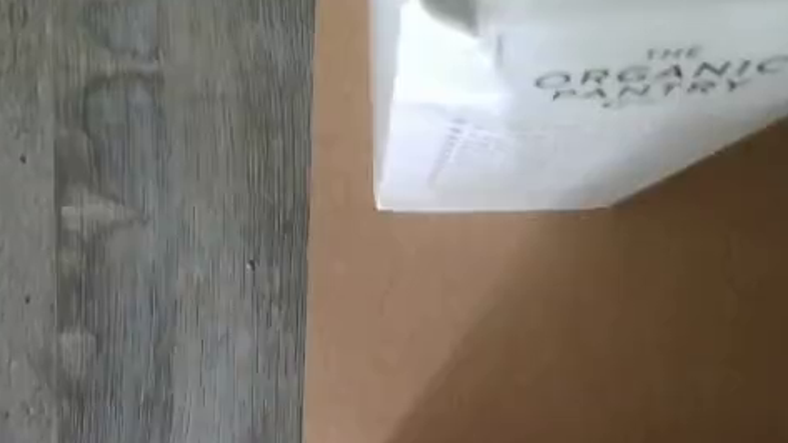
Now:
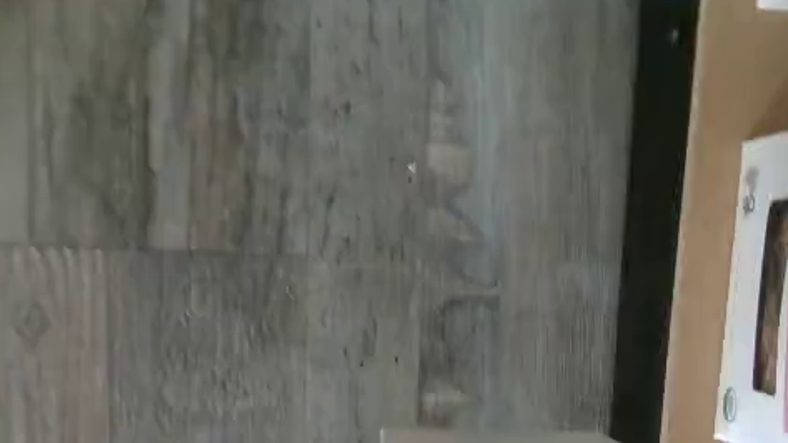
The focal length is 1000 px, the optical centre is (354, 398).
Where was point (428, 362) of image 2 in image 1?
[68, 162]
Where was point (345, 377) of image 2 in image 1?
out of view
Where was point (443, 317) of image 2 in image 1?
[86, 101]
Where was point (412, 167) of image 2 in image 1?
out of view
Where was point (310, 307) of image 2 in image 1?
out of view
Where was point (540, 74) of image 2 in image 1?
out of view
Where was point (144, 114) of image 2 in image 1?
out of view
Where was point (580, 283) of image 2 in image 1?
[272, 55]
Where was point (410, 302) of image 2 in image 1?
[38, 79]
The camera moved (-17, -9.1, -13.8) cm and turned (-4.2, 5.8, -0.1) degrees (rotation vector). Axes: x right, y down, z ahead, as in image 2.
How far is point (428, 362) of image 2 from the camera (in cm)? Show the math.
In image 1: (68, 162)
Lens distortion: small
Without the rotation = (68, 162) rotated by (4.2, -5.8, 0.1) degrees = (-52, 72)
Disparity in x = -52 - 428 = -480 px
Pixels from centre = -52 - 354 = -406 px
Depth = (focal length * move right - pixels from centre * move ahead) / disparity = (1000 * (-17) - (-406) * (-13.8)) / (-480) = (-17000 - 5602.8) / (-480) = -22602.8 / (-480) = 47.1 cm
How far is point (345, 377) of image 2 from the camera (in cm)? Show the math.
In image 1: out of view, so can't triangulate
Depth ≈ 46.8 cm
